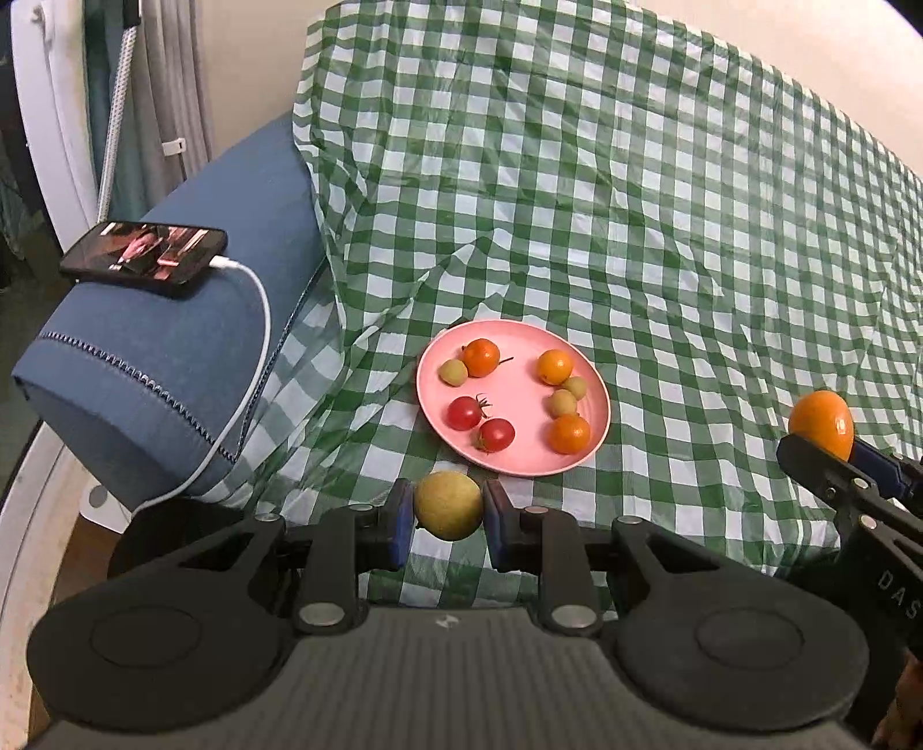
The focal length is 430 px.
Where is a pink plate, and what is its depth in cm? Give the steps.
Pixel: (514, 389)
Opposite edges: (418, 362), (606, 433)
Size in the image = sqrt((606 - 418)**2 + (433 - 362)**2) = 201 px
Real size ~ 20.1 cm
Depth = focal length * real size / size in the image = 430 * 20.1 / 201 = 43.0 cm
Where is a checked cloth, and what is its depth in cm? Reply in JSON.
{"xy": [597, 173], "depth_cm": 60.4}
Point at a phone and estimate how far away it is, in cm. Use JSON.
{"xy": [161, 259], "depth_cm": 27.1}
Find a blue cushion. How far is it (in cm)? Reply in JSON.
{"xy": [139, 378], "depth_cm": 23.0}
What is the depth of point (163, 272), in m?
0.263
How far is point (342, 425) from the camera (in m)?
0.389
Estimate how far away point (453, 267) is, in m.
0.565
